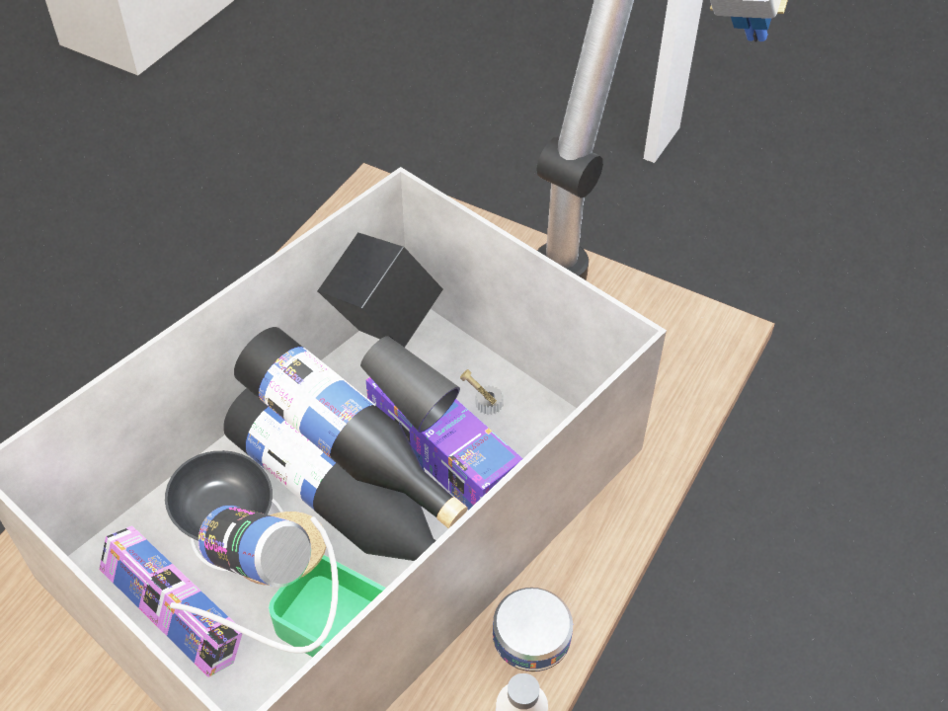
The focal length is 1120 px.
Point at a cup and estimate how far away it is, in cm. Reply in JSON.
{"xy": [409, 383], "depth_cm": 125.5}
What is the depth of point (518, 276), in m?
1.329
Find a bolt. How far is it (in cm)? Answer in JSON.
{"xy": [477, 386], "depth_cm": 138.1}
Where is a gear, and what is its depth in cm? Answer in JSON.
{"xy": [486, 404], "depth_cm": 139.3}
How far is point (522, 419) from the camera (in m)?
1.399
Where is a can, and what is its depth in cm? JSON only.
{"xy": [532, 629], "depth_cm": 118.0}
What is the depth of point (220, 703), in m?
1.159
